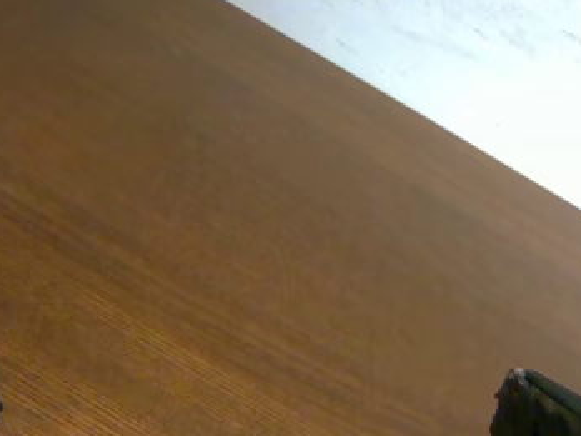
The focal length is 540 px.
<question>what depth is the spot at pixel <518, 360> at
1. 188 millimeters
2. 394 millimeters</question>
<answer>2. 394 millimeters</answer>
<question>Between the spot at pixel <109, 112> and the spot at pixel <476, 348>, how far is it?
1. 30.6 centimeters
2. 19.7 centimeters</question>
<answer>1. 30.6 centimeters</answer>
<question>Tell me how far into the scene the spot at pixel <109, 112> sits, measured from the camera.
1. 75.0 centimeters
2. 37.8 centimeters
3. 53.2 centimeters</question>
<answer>2. 37.8 centimeters</answer>
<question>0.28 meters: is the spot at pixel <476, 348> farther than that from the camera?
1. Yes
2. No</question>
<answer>1. Yes</answer>
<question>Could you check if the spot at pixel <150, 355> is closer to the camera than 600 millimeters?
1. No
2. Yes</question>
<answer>2. Yes</answer>
